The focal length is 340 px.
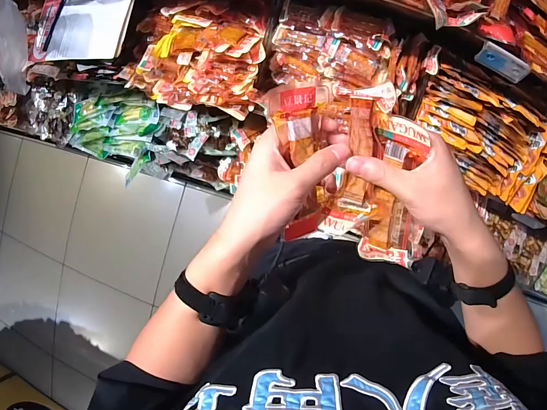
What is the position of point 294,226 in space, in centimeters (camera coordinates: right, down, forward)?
(2.1, 2.1, 34.2)

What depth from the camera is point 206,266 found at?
294mm

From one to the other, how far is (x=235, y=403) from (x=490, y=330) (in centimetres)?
27.7

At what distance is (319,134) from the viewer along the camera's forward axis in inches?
12.15

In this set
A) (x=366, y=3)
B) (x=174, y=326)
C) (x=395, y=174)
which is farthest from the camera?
(x=366, y=3)

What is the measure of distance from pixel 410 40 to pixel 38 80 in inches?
43.95

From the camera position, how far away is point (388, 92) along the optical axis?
274 millimetres

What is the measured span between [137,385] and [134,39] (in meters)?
0.657

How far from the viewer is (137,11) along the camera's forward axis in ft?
1.962

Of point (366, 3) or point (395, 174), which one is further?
point (366, 3)

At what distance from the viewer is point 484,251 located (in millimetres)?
265

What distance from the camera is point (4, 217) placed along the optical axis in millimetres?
1614

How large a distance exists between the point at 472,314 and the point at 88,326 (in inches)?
71.20

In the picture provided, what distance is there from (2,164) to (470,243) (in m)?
2.268

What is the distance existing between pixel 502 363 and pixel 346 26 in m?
0.553

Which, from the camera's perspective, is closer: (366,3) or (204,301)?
(204,301)

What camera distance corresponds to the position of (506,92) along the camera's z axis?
1.577 feet

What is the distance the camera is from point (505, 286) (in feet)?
0.914

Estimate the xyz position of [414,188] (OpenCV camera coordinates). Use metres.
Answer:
(0.117, -0.015, 0.268)

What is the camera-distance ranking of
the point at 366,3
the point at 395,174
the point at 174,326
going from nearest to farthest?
the point at 395,174
the point at 174,326
the point at 366,3

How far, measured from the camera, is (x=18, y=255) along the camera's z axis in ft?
5.188

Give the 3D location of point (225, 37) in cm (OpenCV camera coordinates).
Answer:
(-8.7, -30.6, 56.7)
